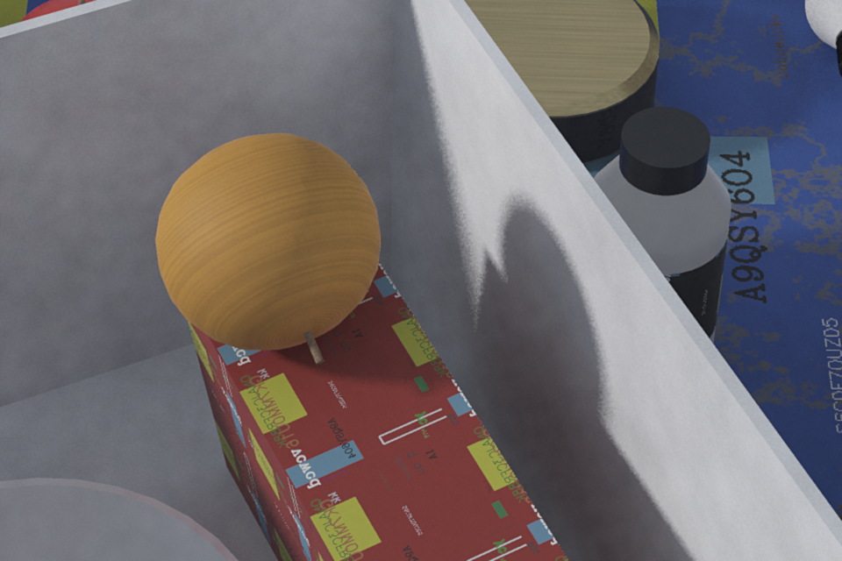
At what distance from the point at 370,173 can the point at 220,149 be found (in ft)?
0.503

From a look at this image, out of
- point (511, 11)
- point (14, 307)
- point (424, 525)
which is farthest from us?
point (511, 11)

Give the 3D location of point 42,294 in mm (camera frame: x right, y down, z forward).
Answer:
(-129, 5, 968)

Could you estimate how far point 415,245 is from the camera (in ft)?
3.295

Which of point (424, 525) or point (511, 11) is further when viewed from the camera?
point (511, 11)

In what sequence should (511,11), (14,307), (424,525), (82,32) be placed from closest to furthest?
(424,525) → (82,32) → (14,307) → (511,11)

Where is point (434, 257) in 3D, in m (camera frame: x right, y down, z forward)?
(0.005, -0.008, 0.988)

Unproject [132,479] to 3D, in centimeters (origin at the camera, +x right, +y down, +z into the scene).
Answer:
(-9.9, 6.9, 97.6)

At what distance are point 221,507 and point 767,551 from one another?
239 mm

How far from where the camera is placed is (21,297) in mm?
964

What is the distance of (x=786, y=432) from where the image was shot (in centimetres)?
99.9

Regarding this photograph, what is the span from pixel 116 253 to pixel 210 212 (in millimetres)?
141

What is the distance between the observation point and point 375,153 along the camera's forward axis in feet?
3.259

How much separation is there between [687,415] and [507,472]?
0.059 metres

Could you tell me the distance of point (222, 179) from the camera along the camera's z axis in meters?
0.839

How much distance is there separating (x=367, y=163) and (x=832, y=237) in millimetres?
189

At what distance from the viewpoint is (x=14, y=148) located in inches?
36.06

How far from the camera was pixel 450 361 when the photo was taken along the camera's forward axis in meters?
1.008

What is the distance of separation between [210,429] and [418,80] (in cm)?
14.7

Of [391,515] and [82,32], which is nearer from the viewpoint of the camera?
[391,515]

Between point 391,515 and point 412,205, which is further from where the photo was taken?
point 412,205

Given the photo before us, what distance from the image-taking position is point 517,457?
972mm

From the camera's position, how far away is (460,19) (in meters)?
0.893
